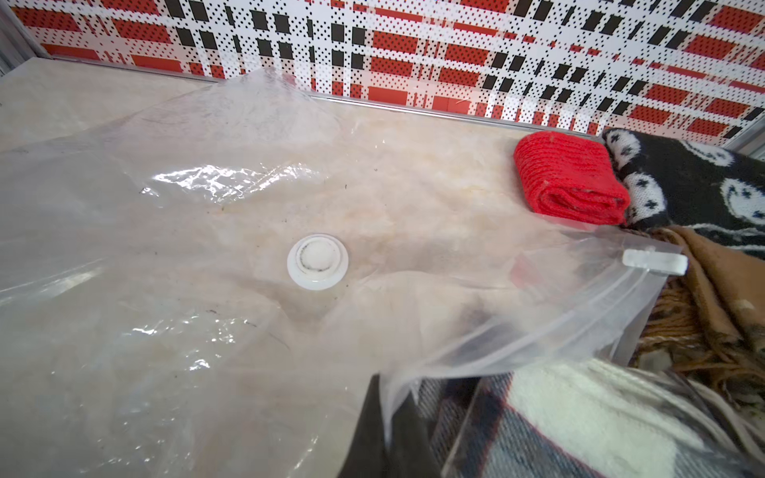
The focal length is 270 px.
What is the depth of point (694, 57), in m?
0.419
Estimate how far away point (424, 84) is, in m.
0.456
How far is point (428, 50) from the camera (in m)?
0.418
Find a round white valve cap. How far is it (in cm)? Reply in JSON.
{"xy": [317, 259], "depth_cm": 25.5}
